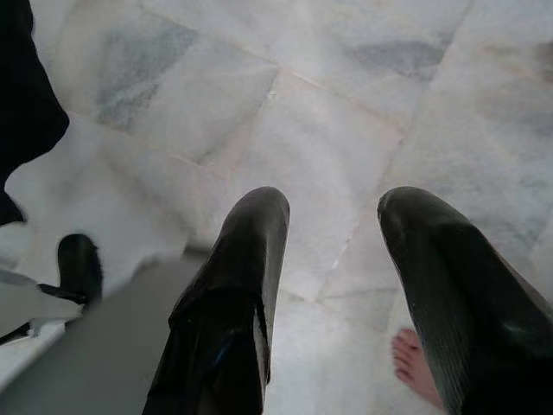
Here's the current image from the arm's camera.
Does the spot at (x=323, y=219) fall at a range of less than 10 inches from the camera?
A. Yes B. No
B.

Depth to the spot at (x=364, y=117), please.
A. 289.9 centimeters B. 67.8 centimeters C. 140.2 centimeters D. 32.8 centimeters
B.

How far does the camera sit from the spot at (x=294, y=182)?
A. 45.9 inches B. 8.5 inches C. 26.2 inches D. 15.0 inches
C.

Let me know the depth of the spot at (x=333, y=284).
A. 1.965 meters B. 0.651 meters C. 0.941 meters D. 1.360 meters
B.

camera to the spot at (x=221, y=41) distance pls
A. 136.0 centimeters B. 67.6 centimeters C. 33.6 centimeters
B.

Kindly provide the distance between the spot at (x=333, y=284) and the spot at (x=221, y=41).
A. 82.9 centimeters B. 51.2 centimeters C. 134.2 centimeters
B.

